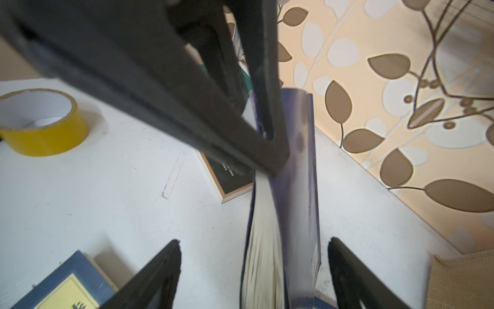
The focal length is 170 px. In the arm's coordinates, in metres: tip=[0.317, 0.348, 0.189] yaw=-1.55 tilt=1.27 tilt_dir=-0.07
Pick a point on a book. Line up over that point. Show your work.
Book: pixel (76, 286)
Spot straight below the gripper: (212, 299)
Gap right in the picture ≈ -0.137 m
Gap up in the picture ≈ 0.000 m
Picture right, in the arm's axes = (cos(yaw), sin(yaw)) = (cos(-1.55), sin(-1.55)) = (0.021, -1.000)
Picture up, in the arm's axes = (-sin(yaw), cos(yaw)) = (1.000, 0.021)
Move = gap right × picture right + gap up × picture up = -0.137 × (0.021, -1.000) + 0.000 × (1.000, 0.021) = (-0.003, 0.137) m
Goal = tip + move = (0.317, 0.348) + (-0.003, 0.137) = (0.314, 0.485) m
Distance to move = √((-0.003)² + 0.137²) = 0.137 m
Lined up already (within 0.02 m)? 0.137 ≥ 0.02, so no
